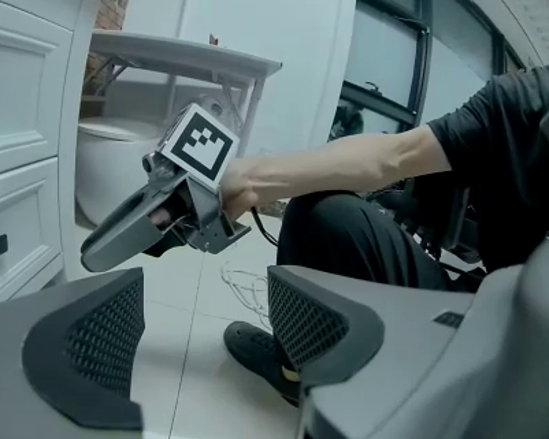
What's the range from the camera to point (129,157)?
517 mm
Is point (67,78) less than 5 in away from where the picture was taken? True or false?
false
